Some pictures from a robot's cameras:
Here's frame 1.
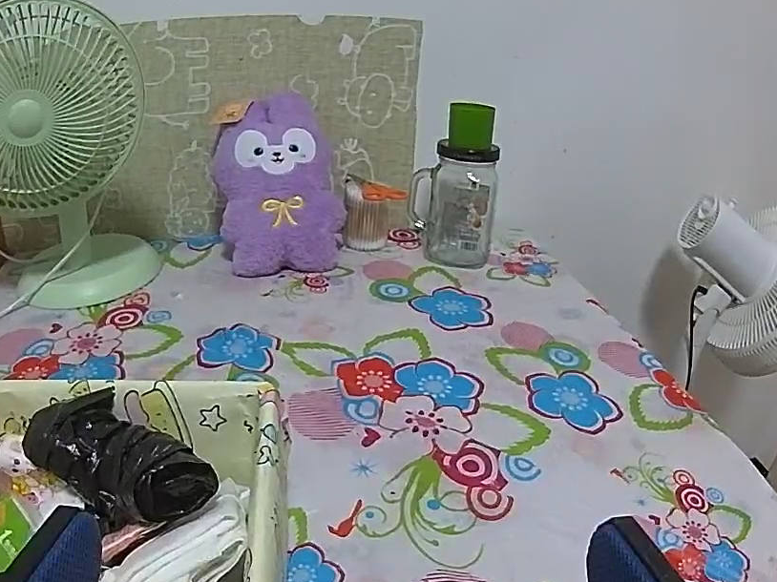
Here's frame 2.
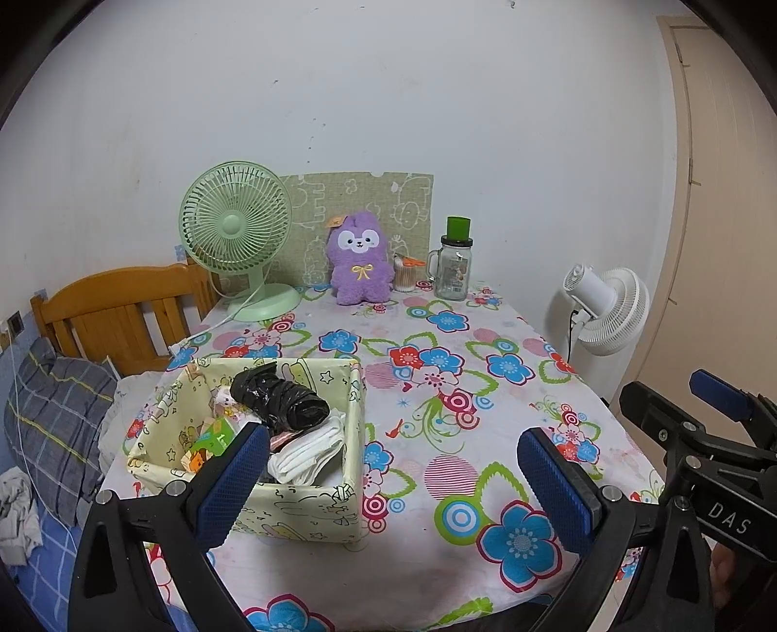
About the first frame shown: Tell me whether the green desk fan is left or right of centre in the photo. Left.
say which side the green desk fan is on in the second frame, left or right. Left.
